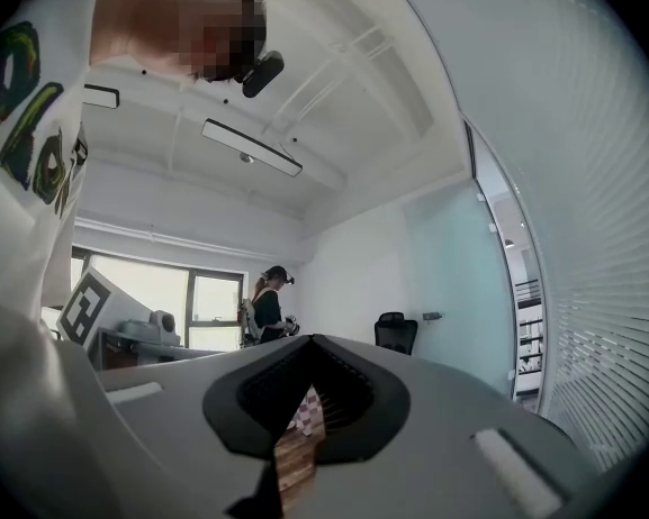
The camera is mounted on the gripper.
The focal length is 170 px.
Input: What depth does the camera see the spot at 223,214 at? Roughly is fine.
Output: 2.58 m
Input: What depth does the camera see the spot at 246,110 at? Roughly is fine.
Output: 1.59 m
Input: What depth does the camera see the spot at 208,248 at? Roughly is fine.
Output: 2.33 m
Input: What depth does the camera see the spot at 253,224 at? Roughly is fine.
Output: 2.94 m
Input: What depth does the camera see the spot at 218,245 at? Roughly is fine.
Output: 2.26 m
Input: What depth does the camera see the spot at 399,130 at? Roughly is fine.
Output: 2.05 m
